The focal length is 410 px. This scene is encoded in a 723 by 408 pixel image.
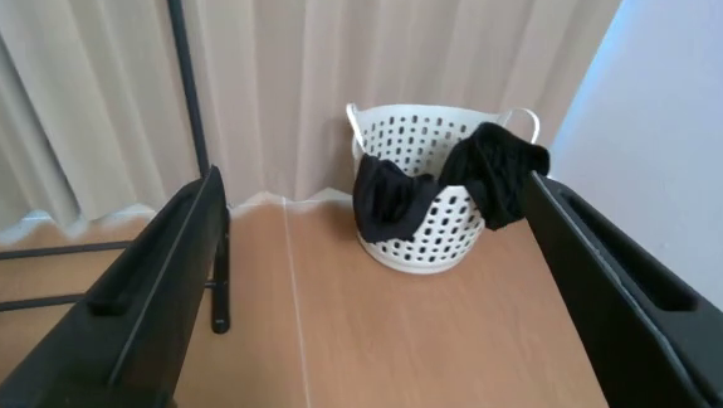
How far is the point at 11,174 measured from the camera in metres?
1.002

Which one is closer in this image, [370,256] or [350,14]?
[350,14]

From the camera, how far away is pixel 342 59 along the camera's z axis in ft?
3.340

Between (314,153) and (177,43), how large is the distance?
0.528 m

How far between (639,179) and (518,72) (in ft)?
1.306

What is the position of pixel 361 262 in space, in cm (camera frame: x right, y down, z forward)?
(0.0, 15.8, 111.6)

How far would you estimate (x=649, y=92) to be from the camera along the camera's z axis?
0.978 metres

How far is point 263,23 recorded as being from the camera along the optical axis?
924mm

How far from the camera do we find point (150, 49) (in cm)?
89.1

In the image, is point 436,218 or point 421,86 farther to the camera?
point 421,86

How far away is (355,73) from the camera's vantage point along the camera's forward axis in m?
1.033

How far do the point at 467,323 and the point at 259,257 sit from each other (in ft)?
1.828

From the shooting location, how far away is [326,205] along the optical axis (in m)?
1.281

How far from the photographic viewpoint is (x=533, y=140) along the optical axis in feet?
3.059

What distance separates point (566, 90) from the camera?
1.159m

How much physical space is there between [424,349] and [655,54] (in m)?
0.857

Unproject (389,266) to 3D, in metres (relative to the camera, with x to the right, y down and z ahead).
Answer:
(0.074, 0.165, 1.096)

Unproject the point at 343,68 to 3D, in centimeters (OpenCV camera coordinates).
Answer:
(-4.4, -34.3, 103.3)

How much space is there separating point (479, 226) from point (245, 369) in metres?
0.632

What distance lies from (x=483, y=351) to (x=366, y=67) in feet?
2.400

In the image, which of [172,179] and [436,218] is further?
[172,179]
